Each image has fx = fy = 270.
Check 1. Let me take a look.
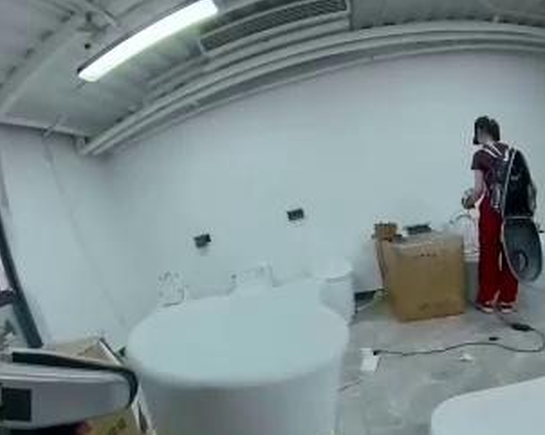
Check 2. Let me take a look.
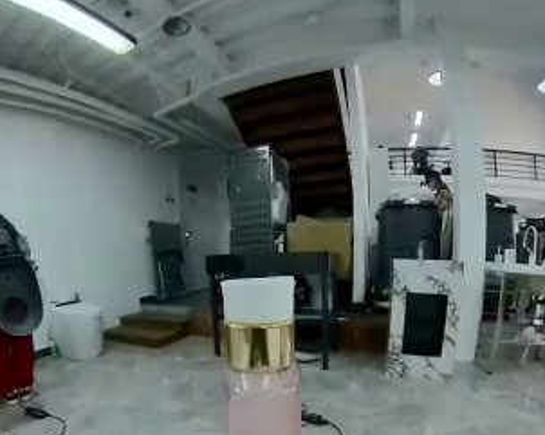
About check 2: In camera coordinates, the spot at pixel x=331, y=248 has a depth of 2.29 metres.
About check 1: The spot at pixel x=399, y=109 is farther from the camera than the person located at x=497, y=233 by 1.07 metres.
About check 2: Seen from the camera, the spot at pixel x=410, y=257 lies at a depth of 2.22 metres.
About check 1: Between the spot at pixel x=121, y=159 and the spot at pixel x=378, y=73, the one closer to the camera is the spot at pixel x=378, y=73.
